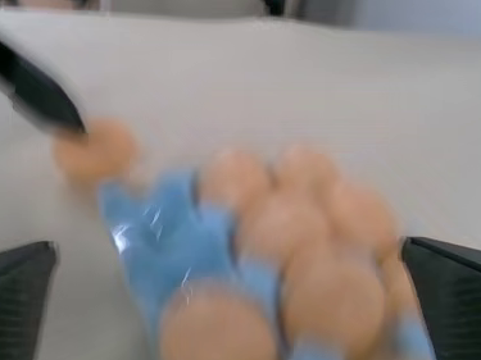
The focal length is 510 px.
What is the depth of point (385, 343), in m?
0.191
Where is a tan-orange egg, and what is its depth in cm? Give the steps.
Location: (216, 333)
Endpoints: (161, 352), (260, 314)
Size in the image = √((260 − 161)² + (352 − 314)²) = 106 px
Real size ≈ 3.9 cm
Distance = focal length × real size / size in the image = 510 × 3.9 / 106 = 18.8 cm
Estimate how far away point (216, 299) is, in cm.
18.9
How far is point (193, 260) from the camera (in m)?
0.220
